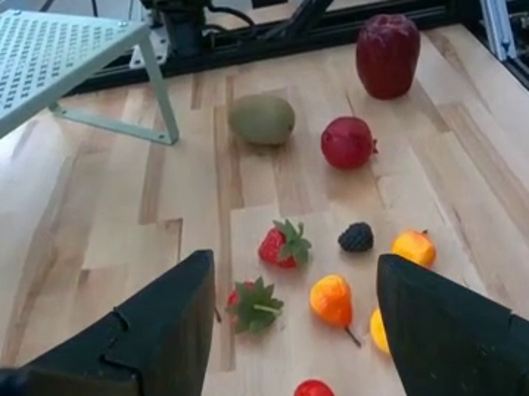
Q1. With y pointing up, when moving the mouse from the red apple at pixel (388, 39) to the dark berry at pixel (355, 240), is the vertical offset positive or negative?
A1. negative

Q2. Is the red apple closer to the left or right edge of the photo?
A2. right

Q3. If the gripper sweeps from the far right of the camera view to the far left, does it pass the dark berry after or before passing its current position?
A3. before

